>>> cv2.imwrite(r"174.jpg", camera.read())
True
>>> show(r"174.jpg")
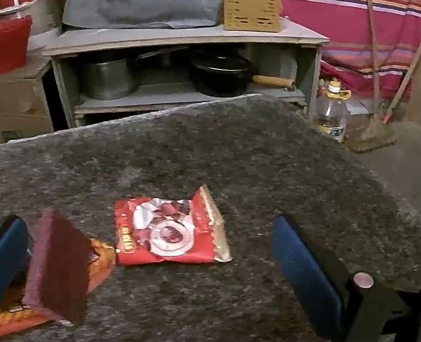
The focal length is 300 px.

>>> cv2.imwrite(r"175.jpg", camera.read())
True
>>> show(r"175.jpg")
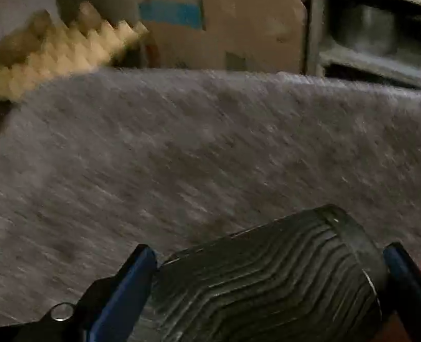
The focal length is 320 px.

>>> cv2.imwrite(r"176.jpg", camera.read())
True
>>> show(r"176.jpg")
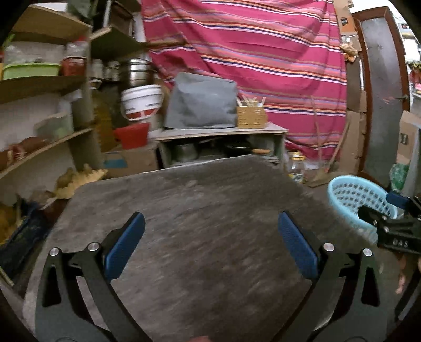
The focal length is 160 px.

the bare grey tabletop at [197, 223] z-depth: 32.2 centimetres.
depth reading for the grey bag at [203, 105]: 91.5 centimetres.
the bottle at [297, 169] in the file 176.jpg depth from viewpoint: 115.9 centimetres.
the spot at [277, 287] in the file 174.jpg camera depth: 23.2 centimetres.
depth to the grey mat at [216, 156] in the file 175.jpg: 23.4 centimetres.
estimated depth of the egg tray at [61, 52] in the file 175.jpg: 55.8 centimetres.
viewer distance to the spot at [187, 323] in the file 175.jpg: 9.8 centimetres.
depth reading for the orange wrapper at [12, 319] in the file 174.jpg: 16.9 centimetres.
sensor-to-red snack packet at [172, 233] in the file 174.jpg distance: 25.0 centimetres.
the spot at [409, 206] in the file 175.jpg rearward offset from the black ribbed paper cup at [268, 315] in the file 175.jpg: 9.6 centimetres.
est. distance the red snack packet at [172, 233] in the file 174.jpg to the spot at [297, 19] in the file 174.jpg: 112.9 centimetres.
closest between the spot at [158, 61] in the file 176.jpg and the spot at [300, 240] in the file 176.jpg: The spot at [300, 240] in the file 176.jpg.
